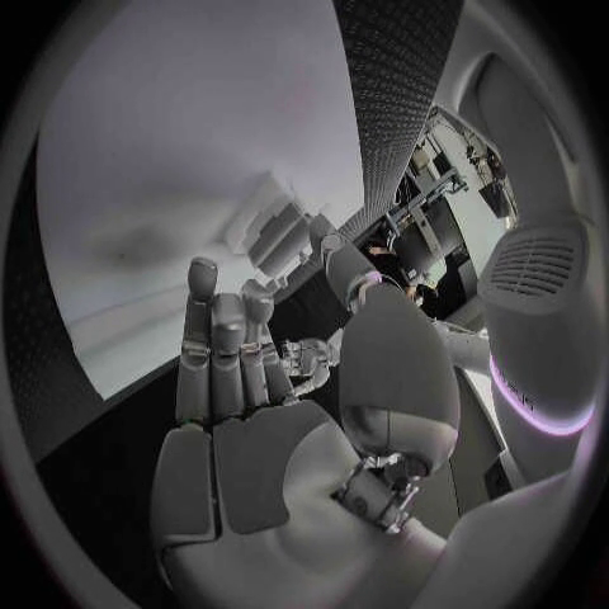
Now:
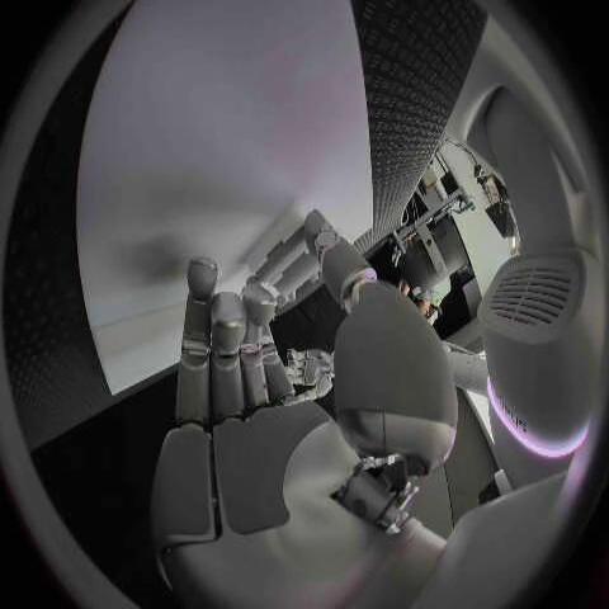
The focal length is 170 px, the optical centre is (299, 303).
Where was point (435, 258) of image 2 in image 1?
[430, 239]
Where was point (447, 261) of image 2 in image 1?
[442, 243]
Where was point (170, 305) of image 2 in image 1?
[147, 294]
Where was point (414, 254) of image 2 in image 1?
[408, 236]
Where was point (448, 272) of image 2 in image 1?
[443, 253]
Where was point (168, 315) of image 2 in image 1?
[147, 307]
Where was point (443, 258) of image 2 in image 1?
[438, 239]
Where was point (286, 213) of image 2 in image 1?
[264, 182]
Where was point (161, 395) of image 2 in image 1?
[156, 396]
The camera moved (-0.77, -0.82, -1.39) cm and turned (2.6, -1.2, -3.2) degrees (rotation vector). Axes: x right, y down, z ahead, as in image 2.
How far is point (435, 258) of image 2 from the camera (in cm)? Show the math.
In image 1: (430, 239)
Lens distortion: too large to triangulate
Estimated depth ≈ 101.2 cm
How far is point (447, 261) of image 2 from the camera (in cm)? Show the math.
In image 1: (442, 243)
Lens distortion: too large to triangulate
Estimated depth ≈ 100.6 cm
